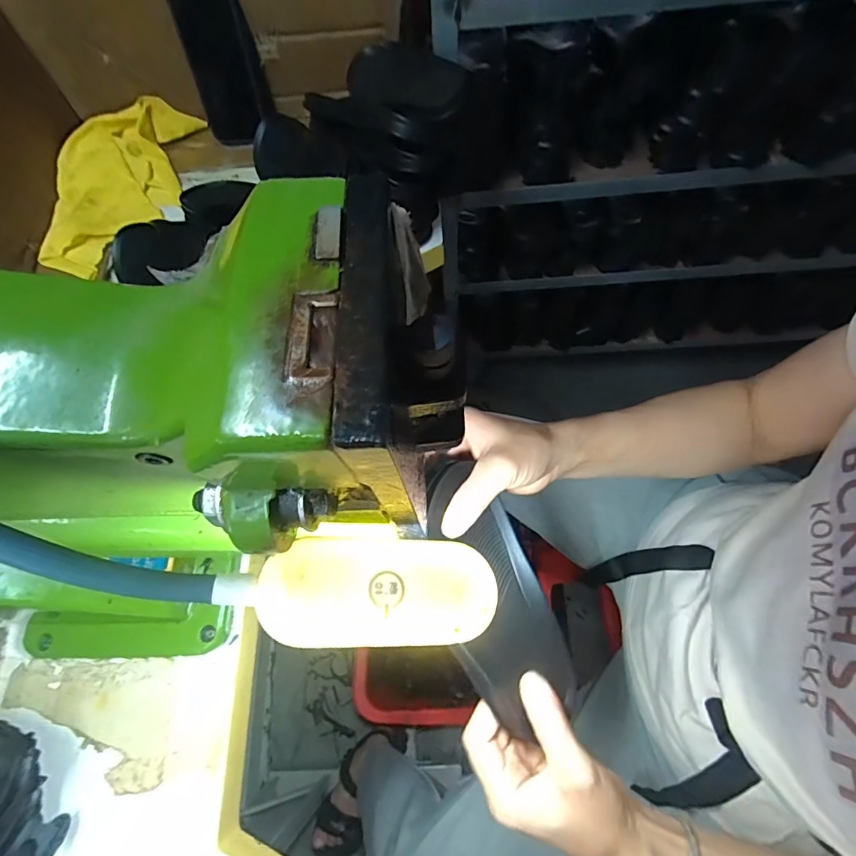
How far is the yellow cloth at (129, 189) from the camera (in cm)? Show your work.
Endpoints: (148, 96), (83, 279)
True span ≈ 27.5 cm
Span in pixels = √((148 − 83)² + (279 − 96)²) = 194 px
Focal length ≈ 440 px
Depth = focal length × true span / span in pixels = 440 × 27.5 / 194 = 62.4 cm
